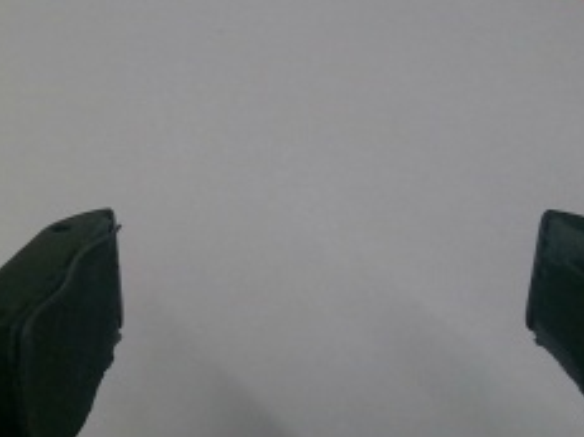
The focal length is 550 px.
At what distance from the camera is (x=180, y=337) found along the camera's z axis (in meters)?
0.150

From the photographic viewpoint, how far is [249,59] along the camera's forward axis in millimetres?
249

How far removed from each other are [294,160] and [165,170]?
48 mm

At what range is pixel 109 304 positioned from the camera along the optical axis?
3.43 inches

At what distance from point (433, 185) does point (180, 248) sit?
100mm

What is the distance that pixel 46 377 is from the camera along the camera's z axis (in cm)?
6.7

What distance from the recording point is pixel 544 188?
22.3cm

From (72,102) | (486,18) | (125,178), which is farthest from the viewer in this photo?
(486,18)

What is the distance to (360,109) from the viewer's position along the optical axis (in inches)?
9.34

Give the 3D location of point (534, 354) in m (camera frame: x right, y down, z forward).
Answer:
(0.073, 0.041, 0.167)

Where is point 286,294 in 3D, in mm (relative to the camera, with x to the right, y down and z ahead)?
(-2, 23, 166)

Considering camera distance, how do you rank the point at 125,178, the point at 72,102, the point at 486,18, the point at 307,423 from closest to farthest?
the point at 307,423, the point at 125,178, the point at 72,102, the point at 486,18

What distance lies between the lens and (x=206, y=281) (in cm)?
16.4

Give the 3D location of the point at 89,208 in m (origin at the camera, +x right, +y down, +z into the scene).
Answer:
(-0.065, -0.003, 0.175)

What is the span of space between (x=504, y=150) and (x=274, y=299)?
132 mm

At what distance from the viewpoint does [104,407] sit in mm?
134

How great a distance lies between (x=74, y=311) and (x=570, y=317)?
0.072 metres

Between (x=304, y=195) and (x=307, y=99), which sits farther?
(x=307, y=99)

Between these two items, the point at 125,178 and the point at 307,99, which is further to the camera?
the point at 307,99

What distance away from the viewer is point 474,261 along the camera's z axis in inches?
7.44

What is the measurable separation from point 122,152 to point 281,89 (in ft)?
0.256

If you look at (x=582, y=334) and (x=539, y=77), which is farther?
(x=539, y=77)
